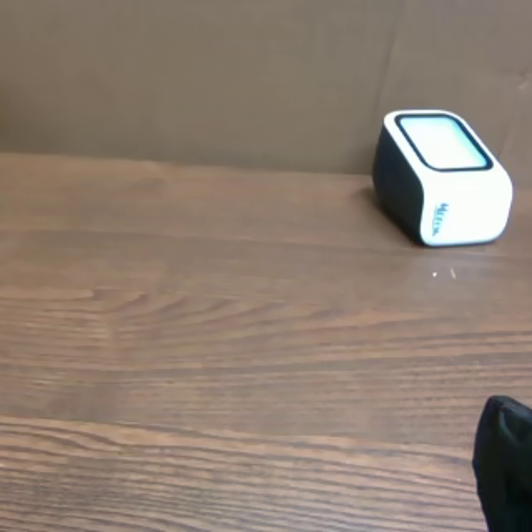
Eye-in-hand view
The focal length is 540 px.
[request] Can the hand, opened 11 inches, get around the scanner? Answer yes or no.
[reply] Yes
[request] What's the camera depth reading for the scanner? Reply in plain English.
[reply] Around 18.2 inches.
